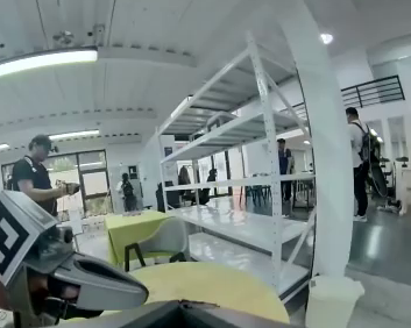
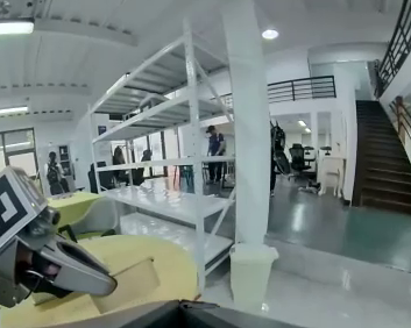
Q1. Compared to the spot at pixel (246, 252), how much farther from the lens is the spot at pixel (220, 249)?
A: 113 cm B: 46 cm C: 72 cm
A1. B

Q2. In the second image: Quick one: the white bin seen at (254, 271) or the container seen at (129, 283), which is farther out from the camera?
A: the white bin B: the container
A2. A

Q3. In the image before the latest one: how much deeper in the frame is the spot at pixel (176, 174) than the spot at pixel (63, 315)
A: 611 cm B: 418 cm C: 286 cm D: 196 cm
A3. A

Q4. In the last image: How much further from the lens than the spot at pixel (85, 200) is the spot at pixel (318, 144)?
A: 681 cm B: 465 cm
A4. B

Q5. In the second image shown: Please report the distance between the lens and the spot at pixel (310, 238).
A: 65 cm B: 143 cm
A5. B

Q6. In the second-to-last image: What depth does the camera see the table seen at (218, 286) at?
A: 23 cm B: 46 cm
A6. B

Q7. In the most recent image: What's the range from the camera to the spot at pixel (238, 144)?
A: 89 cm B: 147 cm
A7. B

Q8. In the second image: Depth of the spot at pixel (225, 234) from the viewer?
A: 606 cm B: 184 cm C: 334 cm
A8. B

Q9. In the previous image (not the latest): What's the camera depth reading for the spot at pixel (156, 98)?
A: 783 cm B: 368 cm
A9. B

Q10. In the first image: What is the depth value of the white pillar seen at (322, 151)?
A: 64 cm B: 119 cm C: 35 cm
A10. B

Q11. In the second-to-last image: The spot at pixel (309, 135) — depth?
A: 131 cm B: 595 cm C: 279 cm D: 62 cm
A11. A

